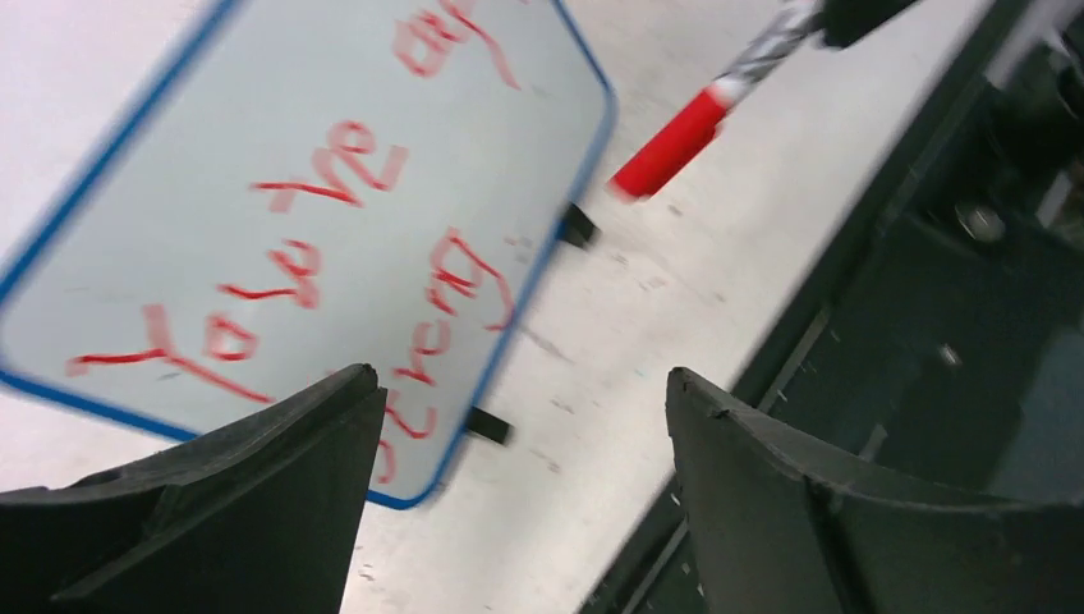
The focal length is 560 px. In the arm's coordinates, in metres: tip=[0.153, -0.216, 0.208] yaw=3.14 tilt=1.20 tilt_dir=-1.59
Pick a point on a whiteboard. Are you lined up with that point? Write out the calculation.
Whiteboard: pixel (299, 229)
Where the gripper would land if lowered straight down: (517, 442)
Offset right in the image ≈ -0.094 m
Offset up in the image ≈ 0.075 m
Image right, in the arm's axes = (cos(yaw), sin(yaw)) = (cos(3.14), sin(3.14)) = (-1.000, 0.002)
Image up, in the arm's axes = (-sin(yaw), cos(yaw)) = (-0.002, -1.000)
Move = offset right × image right + offset up × image up = -0.094 × (-1.000, 0.002) + 0.075 × (-0.002, -1.000) = (0.094, -0.075) m
Goal = tip + move = (0.153, -0.216) + (0.094, -0.075) = (0.247, -0.291) m
Length of the move = √(0.094² + (-0.075)²) = 0.120 m
Lined up (within 0.02 m)? 0.120 ≥ 0.02, so no
